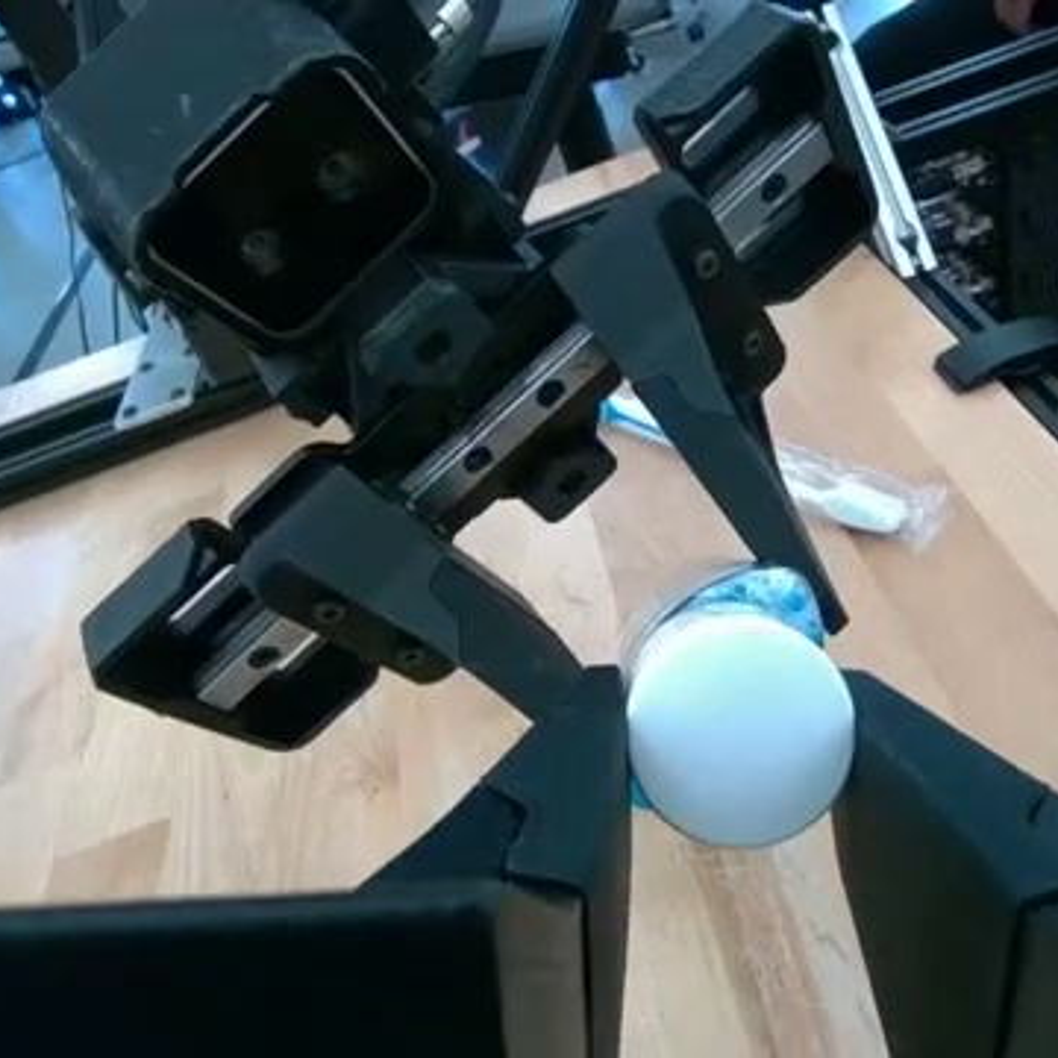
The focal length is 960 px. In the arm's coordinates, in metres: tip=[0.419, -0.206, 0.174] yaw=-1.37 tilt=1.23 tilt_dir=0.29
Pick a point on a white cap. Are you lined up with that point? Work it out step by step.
White cap: pixel (742, 718)
Spot straight below the gripper: (736, 704)
Error right in the picture ≈ 0.002 m
Error up in the picture ≈ -0.014 m
Picture right, in the arm's axes = (cos(yaw), sin(yaw)) = (cos(-1.37), sin(-1.37)) = (0.199, -0.980)
Picture up, in the arm's axes = (-sin(yaw), cos(yaw)) = (0.980, 0.199)
Move = error right · picture right + error up · picture up = 0.002 · (0.199, -0.980) + (-0.014) · (0.980, 0.199) = (-0.013, -0.005) m
New position = tip + move = (0.419, -0.206) + (-0.013, -0.005) = (0.406, -0.211) m
Length of the move = √((-0.013)² + (-0.005)²) = 0.014 m
Lined up (within 0.02 m)? 0.014 < 0.02, so yes
